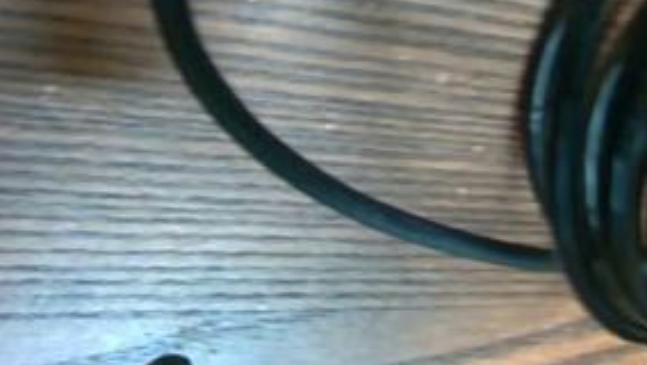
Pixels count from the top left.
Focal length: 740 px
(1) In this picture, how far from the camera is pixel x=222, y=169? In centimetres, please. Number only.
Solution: 15.2
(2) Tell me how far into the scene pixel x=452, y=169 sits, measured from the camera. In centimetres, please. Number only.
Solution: 16.1
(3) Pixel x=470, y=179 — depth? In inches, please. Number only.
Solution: 6.4
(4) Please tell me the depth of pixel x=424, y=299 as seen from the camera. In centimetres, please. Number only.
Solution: 17.1
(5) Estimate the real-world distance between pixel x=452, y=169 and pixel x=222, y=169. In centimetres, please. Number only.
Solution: 4.8
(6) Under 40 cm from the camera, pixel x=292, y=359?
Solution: Yes
